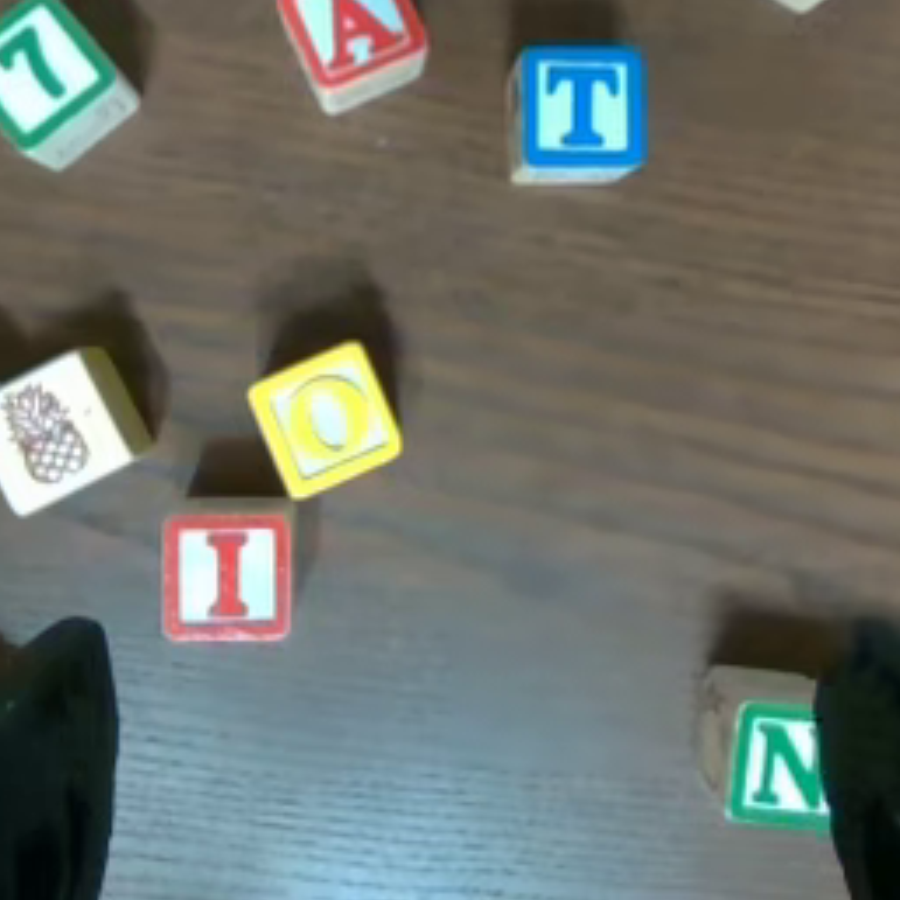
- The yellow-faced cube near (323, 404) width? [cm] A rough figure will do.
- 3 centimeters
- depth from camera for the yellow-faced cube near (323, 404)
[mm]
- 274 millimeters
